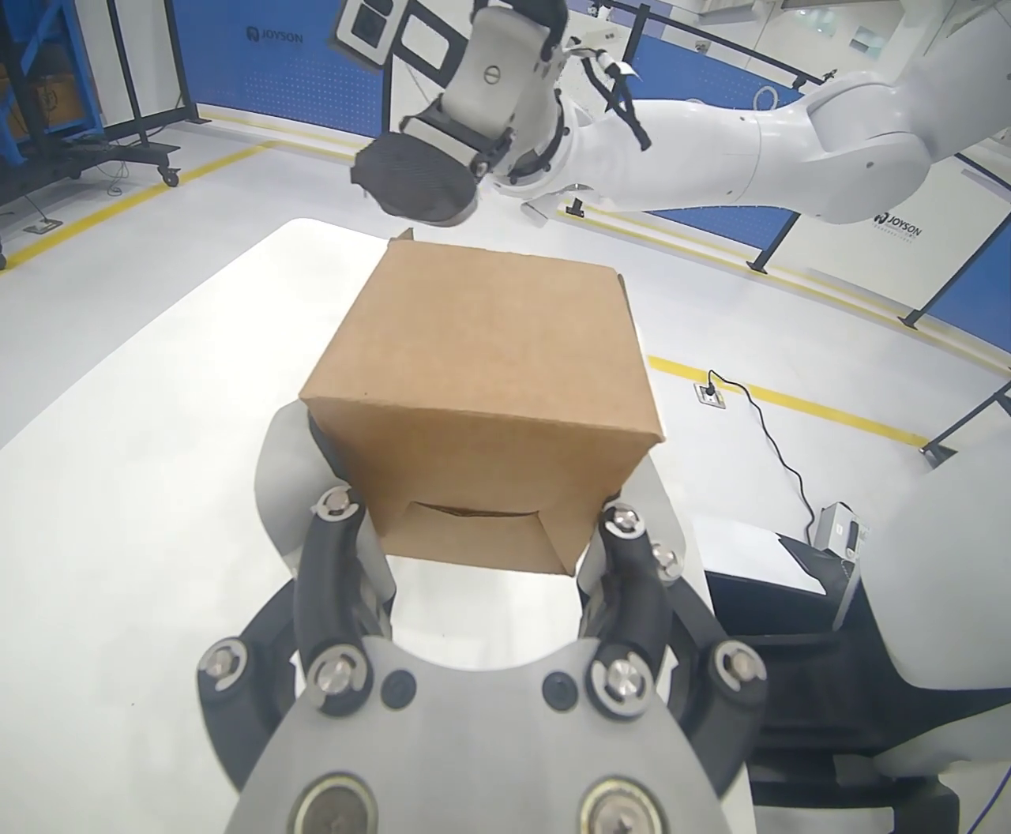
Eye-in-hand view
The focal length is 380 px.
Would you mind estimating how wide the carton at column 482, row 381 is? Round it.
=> The breadth of the carton at column 482, row 381 is about 8 centimeters.
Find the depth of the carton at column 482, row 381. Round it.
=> The range from the camera to the carton at column 482, row 381 is 9 centimeters.
